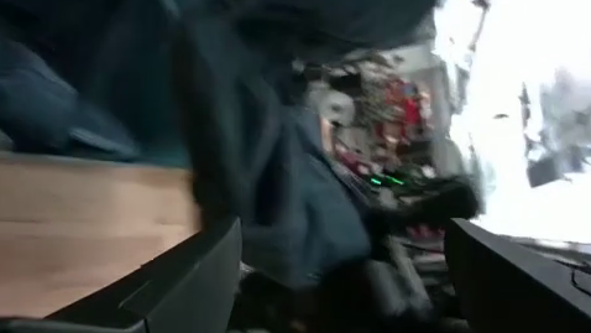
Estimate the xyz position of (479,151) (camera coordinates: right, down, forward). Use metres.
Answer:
(2.314, -0.187, 4.933)

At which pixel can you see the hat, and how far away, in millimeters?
(275, 178), 170 millimeters

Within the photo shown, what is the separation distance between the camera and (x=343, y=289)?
24.5 centimetres

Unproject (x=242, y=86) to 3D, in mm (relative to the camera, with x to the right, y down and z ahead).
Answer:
(-20, -30, 153)

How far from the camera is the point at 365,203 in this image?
27.7cm

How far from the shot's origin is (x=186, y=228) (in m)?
0.570

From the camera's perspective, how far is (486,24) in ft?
15.482

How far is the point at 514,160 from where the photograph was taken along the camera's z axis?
476.1 centimetres

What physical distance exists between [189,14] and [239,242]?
0.079 m

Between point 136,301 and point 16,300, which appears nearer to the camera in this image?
point 136,301

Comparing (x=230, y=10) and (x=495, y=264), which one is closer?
(x=495, y=264)

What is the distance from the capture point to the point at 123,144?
39.6 centimetres

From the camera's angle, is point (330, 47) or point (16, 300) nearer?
point (330, 47)

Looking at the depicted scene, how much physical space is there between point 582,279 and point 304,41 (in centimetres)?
12.7

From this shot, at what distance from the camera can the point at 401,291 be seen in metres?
0.254

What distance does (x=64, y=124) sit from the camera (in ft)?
0.904

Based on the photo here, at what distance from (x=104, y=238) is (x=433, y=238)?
0.330 m

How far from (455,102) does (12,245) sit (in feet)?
17.051
